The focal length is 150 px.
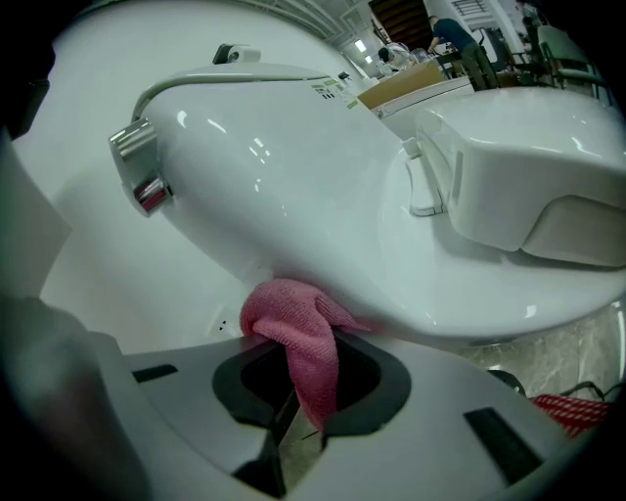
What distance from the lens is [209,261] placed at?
28.9 cm

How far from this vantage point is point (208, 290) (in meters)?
0.28

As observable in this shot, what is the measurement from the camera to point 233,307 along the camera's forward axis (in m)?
0.31

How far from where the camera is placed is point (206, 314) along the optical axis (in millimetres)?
269

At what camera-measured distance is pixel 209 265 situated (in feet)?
0.95

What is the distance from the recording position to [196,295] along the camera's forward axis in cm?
26.1

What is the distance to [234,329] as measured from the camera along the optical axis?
0.992ft

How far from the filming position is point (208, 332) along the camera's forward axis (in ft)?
0.86

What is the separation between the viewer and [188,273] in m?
0.26
